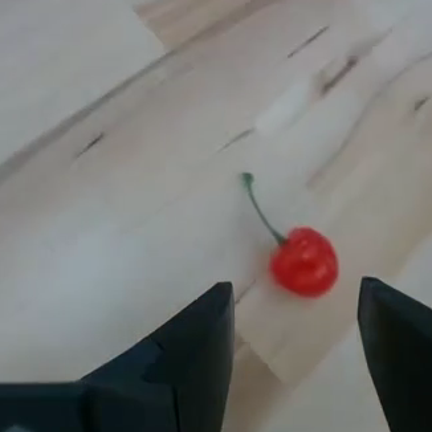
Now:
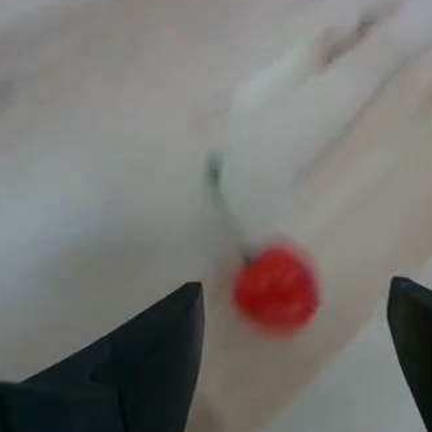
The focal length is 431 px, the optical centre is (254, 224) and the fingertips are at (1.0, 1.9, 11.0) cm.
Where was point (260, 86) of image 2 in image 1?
[274, 115]
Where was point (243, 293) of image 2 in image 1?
[275, 264]
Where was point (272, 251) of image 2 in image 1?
[296, 230]
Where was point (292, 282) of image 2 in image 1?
[310, 253]
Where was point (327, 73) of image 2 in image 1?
[325, 99]
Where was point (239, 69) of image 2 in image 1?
[256, 104]
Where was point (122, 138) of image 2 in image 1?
[176, 164]
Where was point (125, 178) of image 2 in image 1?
[180, 192]
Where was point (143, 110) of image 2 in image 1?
[189, 142]
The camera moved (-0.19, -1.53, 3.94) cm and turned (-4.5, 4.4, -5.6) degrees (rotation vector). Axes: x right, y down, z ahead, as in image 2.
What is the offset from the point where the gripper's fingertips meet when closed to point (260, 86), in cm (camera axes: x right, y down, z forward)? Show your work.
Same point in image 1: (274, 115)
Lens distortion: small
With the camera's turn undone = (274, 115) rotated by (4.5, -4.4, 5.6) degrees = (253, 79)
Shift in x = 253 - 260 = -7 px, too small to triangulate
Estimated depth ≈ 13.2 cm
Right of the camera = (x - centre x) × depth / focal length = (260 - 254) × 13.2 / 431 = 0.2 cm
Down from the camera = (y - centre y) × depth / focal length = (86 - 224) × 13.2 / 431 = -4.2 cm
From the fingertips = (right, down, depth) - fingertips = (0.2, -4.2, 13.2) - (1.0, 1.9, 11.0) = (-0.8, -6.1, 2.2) cm
Would closing now pinch that exact spot? no
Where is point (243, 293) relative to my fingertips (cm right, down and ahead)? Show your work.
Same point in image 1: (275, 264)
Lens distortion: small
With the camera's turn undone = (275, 264) rotated by (4.5, -4.4, 5.6) degrees = (240, 230)
Shift in y = 230 - 293 = -63 px
Pixels from centre = 230 - 224 = 6 px
Depth = (focal length × move down - pixels from centre × move ahead) / shift = (431 × (-1.53) - 6 × 3.94) / (-63) = (-659.43 - 23.64) / (-63) = -683.07 / (-63) = 10.8 cm
Right of the camera = (x - centre x) × depth / focal length = (243 - 254) × 10.8 / 431 = -0.3 cm
Down from the camera = (y - centre y) × depth / focal length = (293 - 224) × 10.8 / 431 = 1.7 cm
From the fingertips = (right, down, depth) - fingertips = (-0.3, 1.7, 10.8) - (1.0, 1.9, 11.0) = (-1.3, -0.2, -0.2) cm
Would closing now pinch that exact spot? yes
